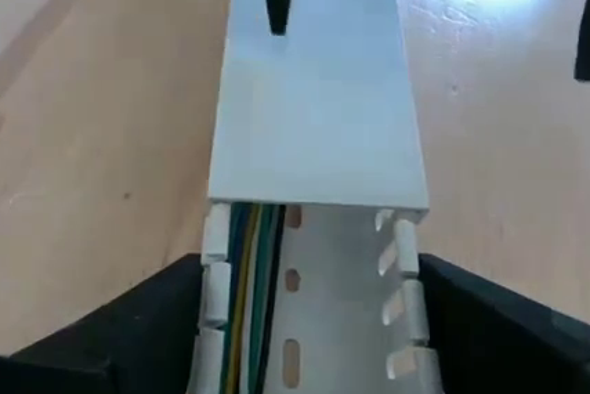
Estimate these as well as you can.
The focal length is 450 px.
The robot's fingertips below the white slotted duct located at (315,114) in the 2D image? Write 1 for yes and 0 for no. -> 1
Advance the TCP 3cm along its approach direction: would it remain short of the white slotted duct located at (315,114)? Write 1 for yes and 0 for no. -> 0
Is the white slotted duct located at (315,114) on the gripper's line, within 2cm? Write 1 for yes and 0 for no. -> 0
